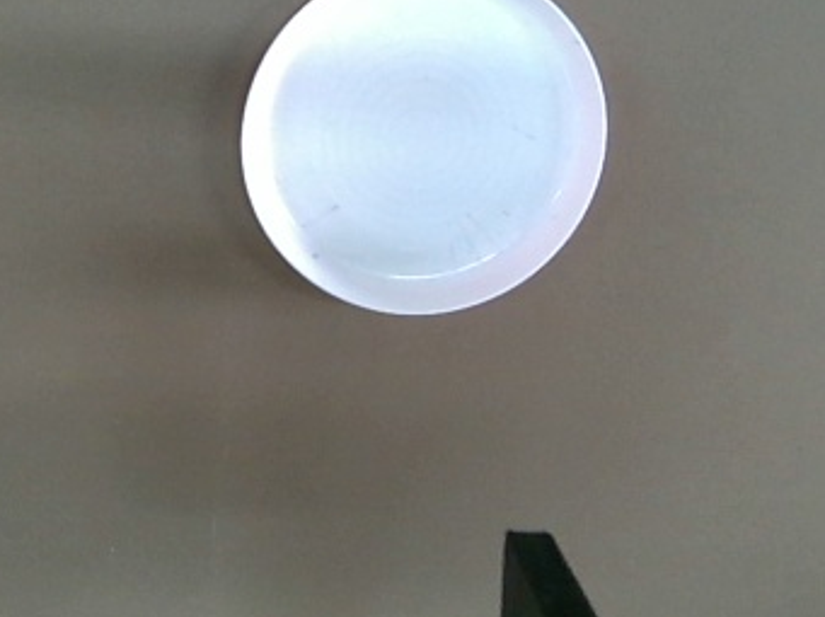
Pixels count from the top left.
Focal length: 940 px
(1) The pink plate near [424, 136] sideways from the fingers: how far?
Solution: 0.078 metres right
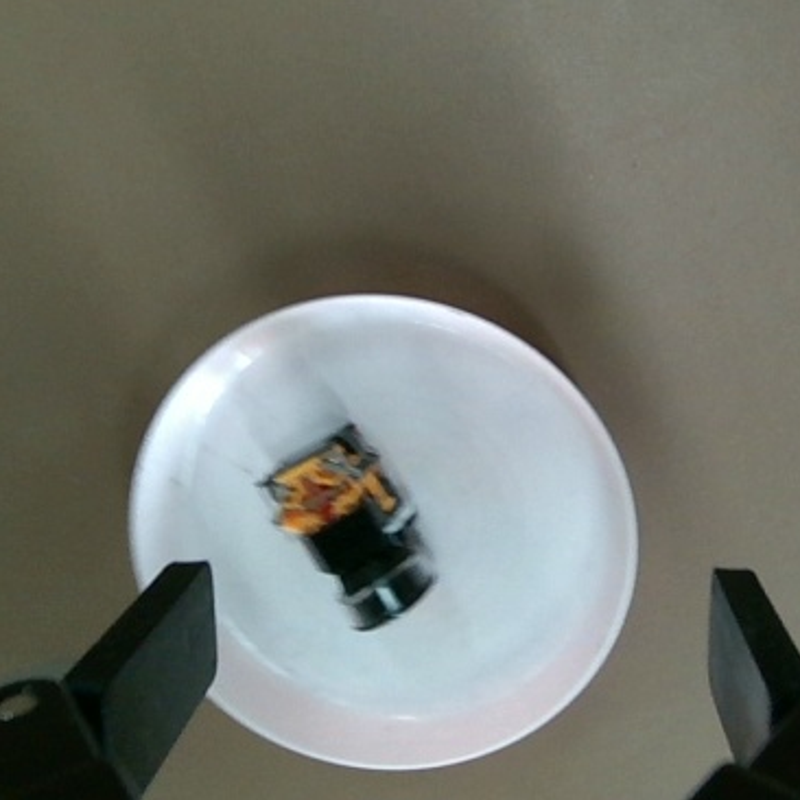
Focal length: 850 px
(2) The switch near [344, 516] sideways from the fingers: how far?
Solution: 0.050 metres left
